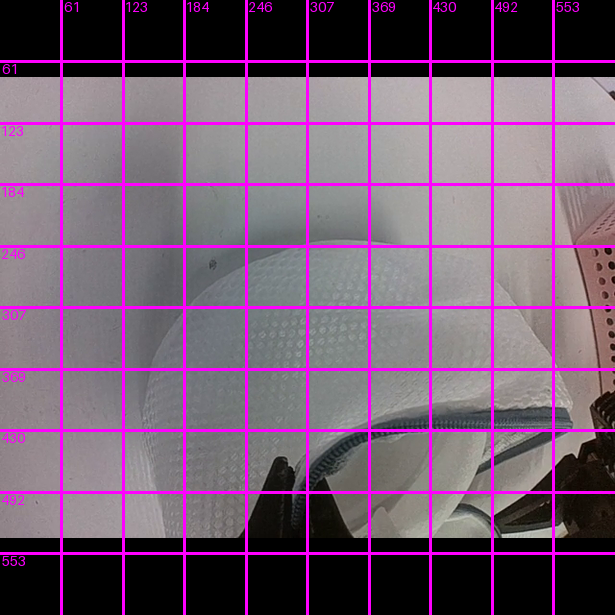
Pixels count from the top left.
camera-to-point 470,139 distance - 8.3 inches
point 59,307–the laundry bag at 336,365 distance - 5.7 inches
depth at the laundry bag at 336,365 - 6.0 inches
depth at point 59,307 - 5.4 inches
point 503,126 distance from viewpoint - 8.8 inches
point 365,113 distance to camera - 7.3 inches
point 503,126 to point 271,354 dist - 10.8 inches
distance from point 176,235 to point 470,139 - 8.7 inches
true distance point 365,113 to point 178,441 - 8.7 inches
